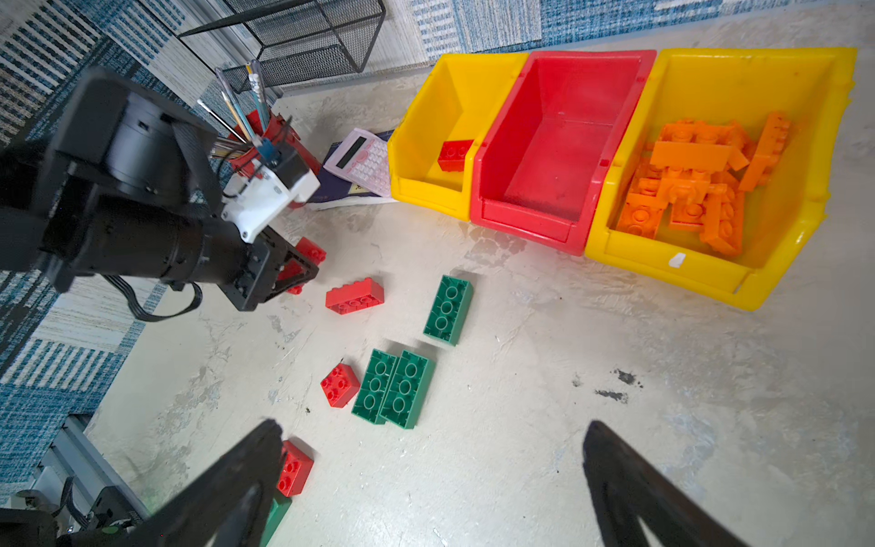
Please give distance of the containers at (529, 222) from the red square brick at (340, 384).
254 mm

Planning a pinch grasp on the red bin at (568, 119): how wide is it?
120 mm

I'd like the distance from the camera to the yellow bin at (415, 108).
379 mm

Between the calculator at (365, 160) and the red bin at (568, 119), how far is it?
279 mm

